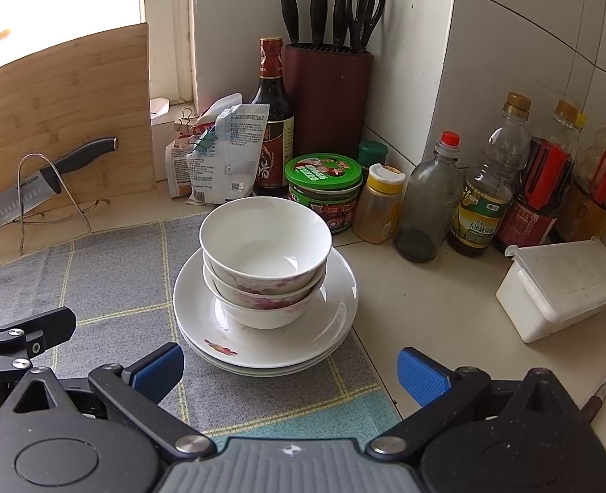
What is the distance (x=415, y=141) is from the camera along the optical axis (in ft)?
1.318

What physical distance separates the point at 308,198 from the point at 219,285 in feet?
0.652

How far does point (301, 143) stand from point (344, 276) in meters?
0.242

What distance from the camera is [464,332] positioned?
1.128 feet

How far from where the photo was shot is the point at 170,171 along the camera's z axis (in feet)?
1.564

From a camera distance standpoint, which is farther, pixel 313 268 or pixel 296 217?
pixel 296 217

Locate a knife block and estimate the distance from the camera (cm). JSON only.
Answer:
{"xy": [328, 94], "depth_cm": 44.2}

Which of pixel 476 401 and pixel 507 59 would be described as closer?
pixel 476 401

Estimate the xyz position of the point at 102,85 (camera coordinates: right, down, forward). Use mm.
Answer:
(-272, -230, 359)

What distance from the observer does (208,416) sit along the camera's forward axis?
25.5 centimetres

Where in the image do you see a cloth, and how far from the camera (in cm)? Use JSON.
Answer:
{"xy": [116, 286], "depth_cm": 35.8}

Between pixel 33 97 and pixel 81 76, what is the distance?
0.279 feet

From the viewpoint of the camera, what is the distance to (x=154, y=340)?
308 mm

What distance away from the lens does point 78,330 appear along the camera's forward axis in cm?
30.4

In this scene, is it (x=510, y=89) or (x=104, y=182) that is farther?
(x=104, y=182)

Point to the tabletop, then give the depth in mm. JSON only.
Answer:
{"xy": [437, 322], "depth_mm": 353}

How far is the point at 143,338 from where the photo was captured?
0.308m

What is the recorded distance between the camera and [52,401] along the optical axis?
0.056 m

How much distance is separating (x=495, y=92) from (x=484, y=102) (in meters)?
0.023

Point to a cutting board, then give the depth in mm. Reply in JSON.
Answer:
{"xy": [58, 112], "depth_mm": 349}

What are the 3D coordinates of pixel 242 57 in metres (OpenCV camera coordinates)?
(-0.093, -0.301, 0.461)
